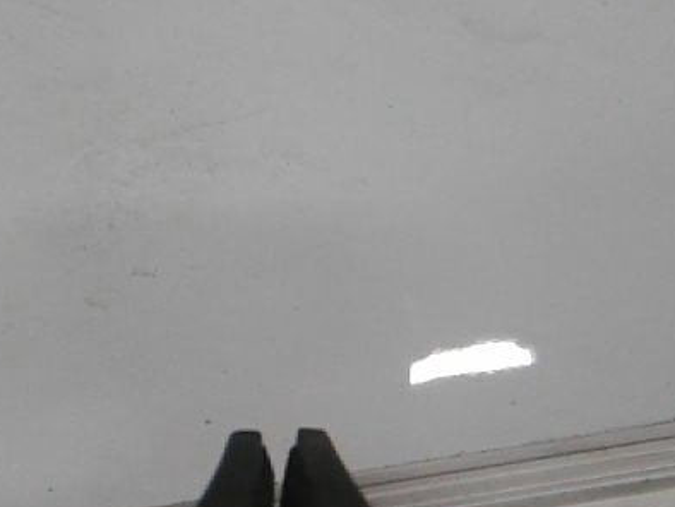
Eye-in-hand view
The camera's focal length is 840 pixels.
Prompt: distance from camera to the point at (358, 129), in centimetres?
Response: 17.6

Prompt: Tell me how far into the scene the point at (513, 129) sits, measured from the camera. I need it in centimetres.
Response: 17.4

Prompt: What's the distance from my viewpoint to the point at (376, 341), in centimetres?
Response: 17.4

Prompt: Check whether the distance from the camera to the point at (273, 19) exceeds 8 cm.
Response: Yes

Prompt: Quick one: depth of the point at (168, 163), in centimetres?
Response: 17.7

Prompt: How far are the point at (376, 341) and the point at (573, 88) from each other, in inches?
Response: 2.5

